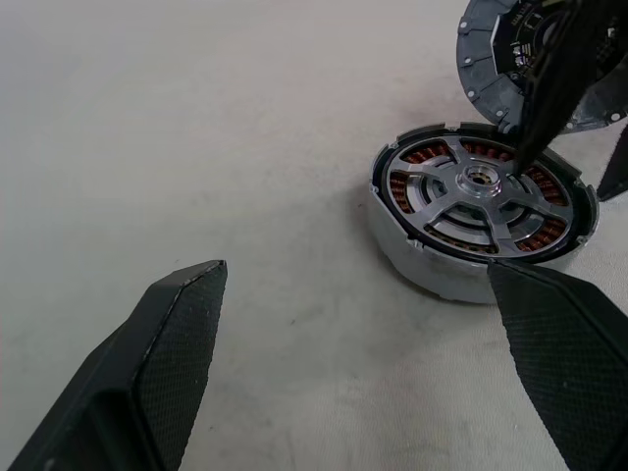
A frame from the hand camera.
width of the squat silvery round motor housing at (449, 208): 7.5 centimeters
the squat silvery round motor housing at (449, 208) depth from viewpoint: 14.1 centimeters
